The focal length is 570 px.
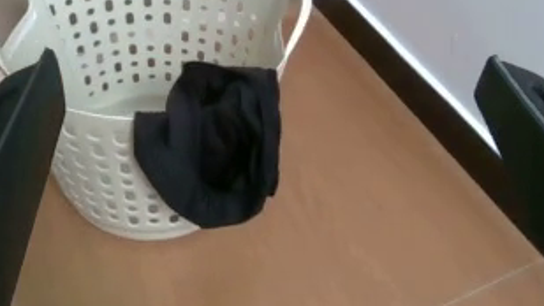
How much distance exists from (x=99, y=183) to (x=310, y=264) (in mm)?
332

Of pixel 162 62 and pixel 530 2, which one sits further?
pixel 162 62

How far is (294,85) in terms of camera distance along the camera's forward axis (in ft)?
3.634

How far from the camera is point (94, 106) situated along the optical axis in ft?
3.230

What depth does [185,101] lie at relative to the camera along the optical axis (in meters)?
0.657

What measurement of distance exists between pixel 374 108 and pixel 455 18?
9.44 inches

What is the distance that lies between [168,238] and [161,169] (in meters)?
0.220

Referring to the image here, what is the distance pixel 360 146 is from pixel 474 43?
0.846 ft

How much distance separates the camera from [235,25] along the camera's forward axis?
0.900m

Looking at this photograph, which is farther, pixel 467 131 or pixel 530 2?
pixel 467 131

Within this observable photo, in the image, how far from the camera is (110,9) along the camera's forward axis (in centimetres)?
94.4

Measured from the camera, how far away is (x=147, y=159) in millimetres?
654

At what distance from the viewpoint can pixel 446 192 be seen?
97.3cm

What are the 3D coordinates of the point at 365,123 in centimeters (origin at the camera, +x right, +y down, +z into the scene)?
(16.9, -5.5, 105.6)

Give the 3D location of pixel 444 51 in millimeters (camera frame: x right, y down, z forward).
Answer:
(286, -170, 957)

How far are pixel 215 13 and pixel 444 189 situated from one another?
47.8 cm

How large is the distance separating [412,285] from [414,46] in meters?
0.412

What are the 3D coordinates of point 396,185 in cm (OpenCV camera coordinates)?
(20.7, 5.2, 97.5)

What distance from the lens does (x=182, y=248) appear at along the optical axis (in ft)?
2.795

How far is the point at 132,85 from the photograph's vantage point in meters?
1.009
